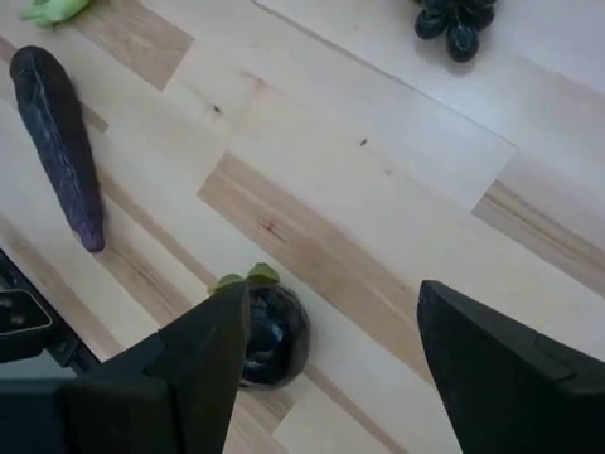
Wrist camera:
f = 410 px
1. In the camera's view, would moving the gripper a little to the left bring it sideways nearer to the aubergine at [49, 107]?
yes
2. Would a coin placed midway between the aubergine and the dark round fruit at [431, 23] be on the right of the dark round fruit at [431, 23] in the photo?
no
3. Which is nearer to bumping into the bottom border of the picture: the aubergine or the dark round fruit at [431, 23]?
the aubergine
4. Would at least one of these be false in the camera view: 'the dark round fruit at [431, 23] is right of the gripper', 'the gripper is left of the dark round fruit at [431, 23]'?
no
